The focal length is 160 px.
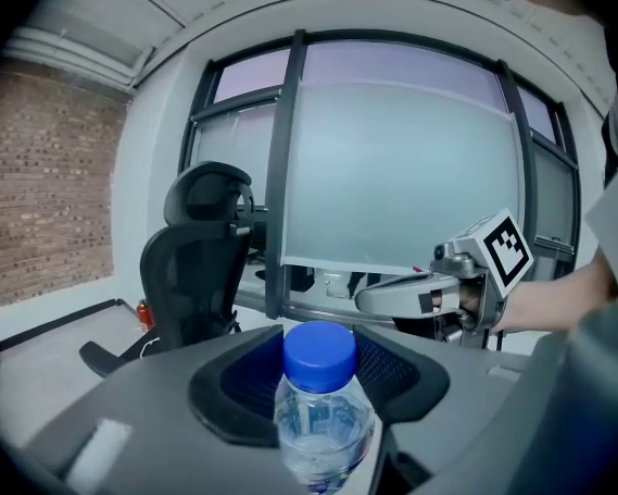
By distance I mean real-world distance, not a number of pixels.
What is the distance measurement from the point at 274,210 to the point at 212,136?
3.066 ft

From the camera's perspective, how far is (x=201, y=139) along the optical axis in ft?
3.551

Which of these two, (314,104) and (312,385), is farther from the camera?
(314,104)

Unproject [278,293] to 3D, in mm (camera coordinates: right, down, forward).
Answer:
(-170, 253, 886)

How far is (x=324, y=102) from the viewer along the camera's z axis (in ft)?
2.470

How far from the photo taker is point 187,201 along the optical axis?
12.63 inches

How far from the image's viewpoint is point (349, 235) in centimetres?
82.7

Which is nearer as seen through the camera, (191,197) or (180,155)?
(191,197)

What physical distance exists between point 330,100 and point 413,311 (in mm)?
1088

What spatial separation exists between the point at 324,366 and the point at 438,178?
103.5cm

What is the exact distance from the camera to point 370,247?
2.677ft

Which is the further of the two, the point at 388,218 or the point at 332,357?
the point at 388,218

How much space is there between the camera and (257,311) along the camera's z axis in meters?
0.850

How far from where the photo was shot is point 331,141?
2.556 ft

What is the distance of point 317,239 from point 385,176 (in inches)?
19.06

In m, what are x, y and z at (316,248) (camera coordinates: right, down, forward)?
(0.040, 0.006, 0.862)

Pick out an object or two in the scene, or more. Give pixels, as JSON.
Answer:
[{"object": "clear water bottle", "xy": [319, 423]}]

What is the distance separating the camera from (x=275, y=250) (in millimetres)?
847
